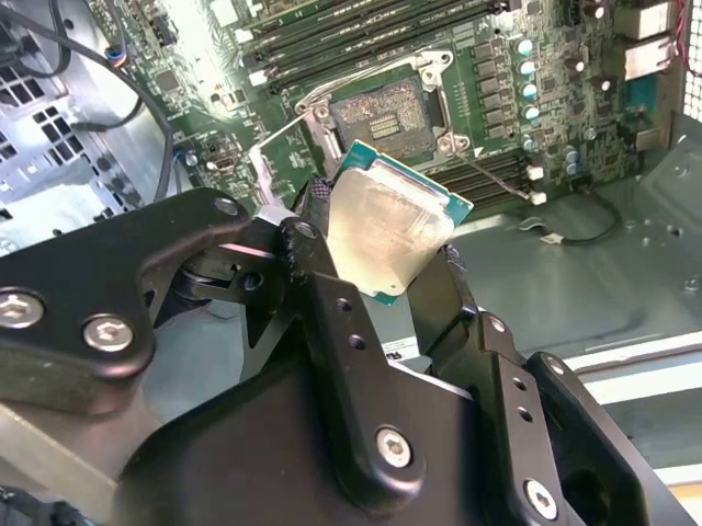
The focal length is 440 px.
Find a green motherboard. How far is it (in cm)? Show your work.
Position in the image: (508, 87)
Edges: (161, 106), (655, 106)
Size in pixels = 655 − 161 = 494 px
Physical size ≈ 31.1 cm
Distance from the camera = focal length × physical size ÷ size in pixels = 440 × 31.1 ÷ 494 = 27.7 cm
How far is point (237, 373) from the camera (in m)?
0.280
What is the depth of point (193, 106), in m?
0.282
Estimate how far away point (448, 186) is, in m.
0.310
